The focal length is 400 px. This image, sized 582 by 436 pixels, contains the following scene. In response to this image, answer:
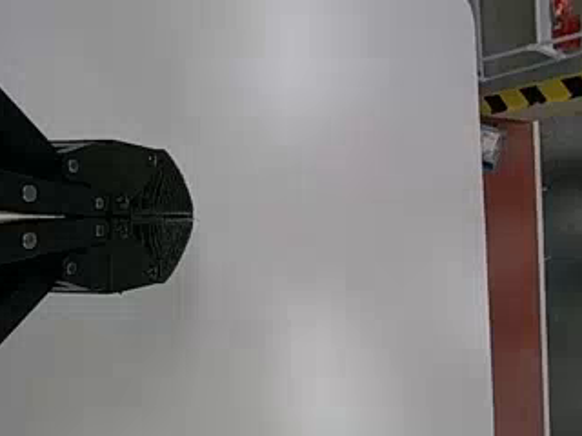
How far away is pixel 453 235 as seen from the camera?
0.510 m

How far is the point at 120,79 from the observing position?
289 mm

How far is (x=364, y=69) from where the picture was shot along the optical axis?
1.371 feet

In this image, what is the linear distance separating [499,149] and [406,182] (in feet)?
5.997

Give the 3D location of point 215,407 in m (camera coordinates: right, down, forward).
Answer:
(-0.061, 0.157, 0.331)

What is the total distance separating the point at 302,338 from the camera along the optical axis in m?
0.378

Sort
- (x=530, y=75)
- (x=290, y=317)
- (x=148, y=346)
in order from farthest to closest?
(x=530, y=75) → (x=290, y=317) → (x=148, y=346)

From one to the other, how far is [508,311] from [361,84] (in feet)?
8.154

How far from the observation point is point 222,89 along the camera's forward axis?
0.329 m

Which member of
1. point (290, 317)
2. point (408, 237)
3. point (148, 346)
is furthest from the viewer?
point (408, 237)

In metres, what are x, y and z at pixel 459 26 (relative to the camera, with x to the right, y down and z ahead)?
(0.229, -0.261, 0.514)

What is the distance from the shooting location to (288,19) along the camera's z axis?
36.5 cm

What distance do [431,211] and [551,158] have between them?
3037 mm

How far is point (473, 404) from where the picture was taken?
0.538 m

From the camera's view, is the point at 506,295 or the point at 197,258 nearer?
the point at 197,258

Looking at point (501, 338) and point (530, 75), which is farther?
point (501, 338)

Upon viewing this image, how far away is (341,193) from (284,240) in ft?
0.272

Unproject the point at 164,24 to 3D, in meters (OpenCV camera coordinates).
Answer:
(-0.095, -0.147, 0.305)

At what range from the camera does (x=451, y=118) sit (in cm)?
50.4

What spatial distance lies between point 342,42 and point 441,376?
0.425 metres

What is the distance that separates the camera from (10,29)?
0.835 ft

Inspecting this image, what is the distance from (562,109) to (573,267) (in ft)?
5.511

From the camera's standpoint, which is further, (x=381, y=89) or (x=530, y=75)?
(x=530, y=75)
